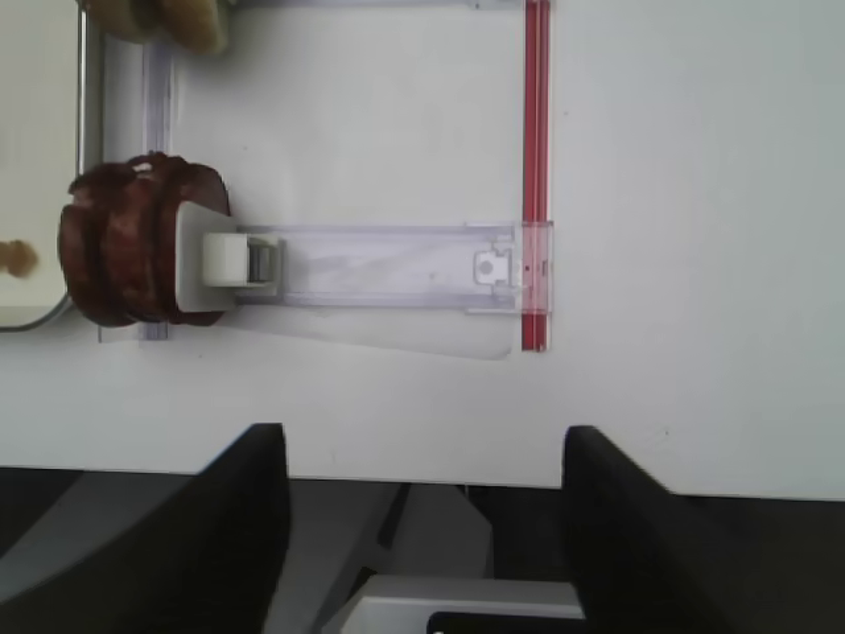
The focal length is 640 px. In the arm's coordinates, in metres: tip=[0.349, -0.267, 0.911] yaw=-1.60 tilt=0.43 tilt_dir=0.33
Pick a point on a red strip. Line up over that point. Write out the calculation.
Red strip: at (538, 211)
Going straight down, the gripper lands at: (479, 383)
Offset right in the image ≈ 0.023 m
Offset up in the image ≈ 0.072 m
Image right, in the arm's axes = (cos(yaw), sin(yaw)) = (cos(-1.60), sin(-1.60)) = (-0.029, -1.000)
Image up, in the arm's axes = (-sin(yaw), cos(yaw)) = (1.000, -0.029)
Move = offset right × image right + offset up × image up = 0.023 × (-0.029, -1.000) + 0.072 × (1.000, -0.029) = (0.071, -0.025) m
Target = tip + move = (0.349, -0.267) + (0.071, -0.025) = (0.420, -0.292) m
Distance to move = √(0.071² + (-0.025)²) = 0.075 m
Lined up before moving (within 0.02 m)? 0.075 ≥ 0.02, so no
